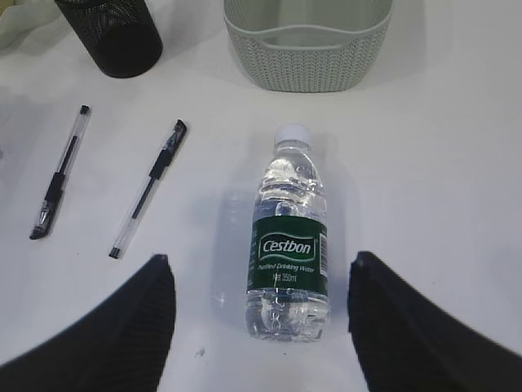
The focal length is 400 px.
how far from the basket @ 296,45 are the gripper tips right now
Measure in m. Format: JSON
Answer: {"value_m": 0.265}
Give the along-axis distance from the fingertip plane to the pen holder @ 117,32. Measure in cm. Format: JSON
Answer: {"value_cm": 33.6}
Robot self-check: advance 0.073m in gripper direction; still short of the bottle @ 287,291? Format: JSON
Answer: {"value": true}
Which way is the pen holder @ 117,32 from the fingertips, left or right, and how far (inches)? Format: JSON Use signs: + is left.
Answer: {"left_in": 5.4}
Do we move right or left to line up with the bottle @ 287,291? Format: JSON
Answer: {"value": "right"}
